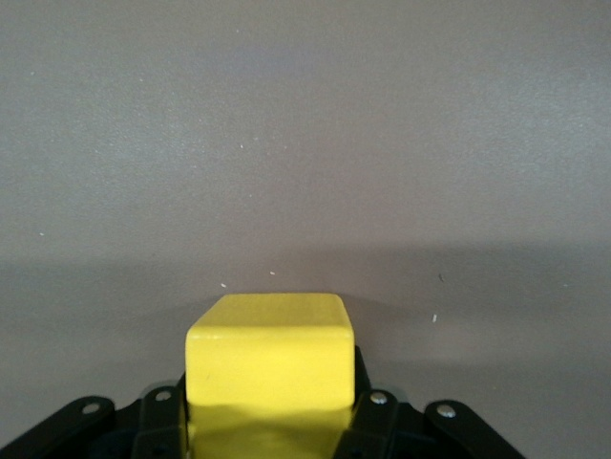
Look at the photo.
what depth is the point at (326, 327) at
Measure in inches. About 4.2 inches.
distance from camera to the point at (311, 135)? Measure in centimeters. About 15.1 centimeters.
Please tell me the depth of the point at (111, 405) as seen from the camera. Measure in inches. About 4.3 inches.
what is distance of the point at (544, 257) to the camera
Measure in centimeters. About 15.1 centimeters.
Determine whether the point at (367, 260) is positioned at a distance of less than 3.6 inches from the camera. Nope.
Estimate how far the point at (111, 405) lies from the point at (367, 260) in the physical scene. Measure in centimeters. About 10.2 centimeters.
